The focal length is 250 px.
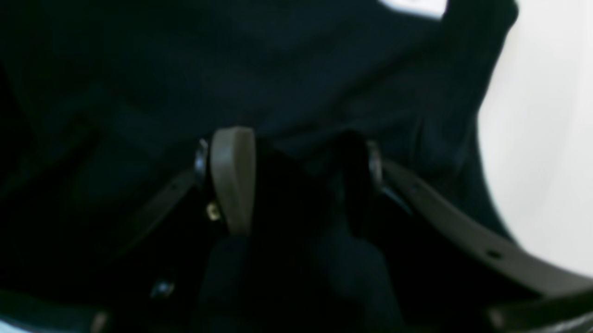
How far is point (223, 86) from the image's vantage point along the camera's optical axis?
115mm

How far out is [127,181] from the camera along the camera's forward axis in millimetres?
113

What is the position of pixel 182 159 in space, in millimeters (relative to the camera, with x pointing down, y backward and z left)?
(-3, -114, 51)

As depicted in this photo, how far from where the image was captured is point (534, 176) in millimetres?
150

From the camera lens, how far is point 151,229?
6.2 cm

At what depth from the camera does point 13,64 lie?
0.107 m

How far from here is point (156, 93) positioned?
0.114 m

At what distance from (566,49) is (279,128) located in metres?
0.179

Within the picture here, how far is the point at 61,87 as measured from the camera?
4.35 inches

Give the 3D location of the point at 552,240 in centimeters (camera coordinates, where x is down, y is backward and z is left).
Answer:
(4.5, -15.3, -15.7)

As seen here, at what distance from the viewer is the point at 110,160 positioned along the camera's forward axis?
11.3 centimetres

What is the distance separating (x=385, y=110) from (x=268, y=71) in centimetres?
5.8

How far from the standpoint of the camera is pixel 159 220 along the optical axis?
6.5 centimetres

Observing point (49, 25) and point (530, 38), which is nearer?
point (49, 25)

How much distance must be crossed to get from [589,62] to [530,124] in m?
0.056

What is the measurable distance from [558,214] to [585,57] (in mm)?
97

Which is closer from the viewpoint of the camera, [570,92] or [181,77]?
[181,77]

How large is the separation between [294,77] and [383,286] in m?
0.108

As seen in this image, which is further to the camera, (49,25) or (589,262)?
(589,262)

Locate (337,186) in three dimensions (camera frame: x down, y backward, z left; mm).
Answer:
(9, -118, -19)

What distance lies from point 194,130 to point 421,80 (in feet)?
0.362
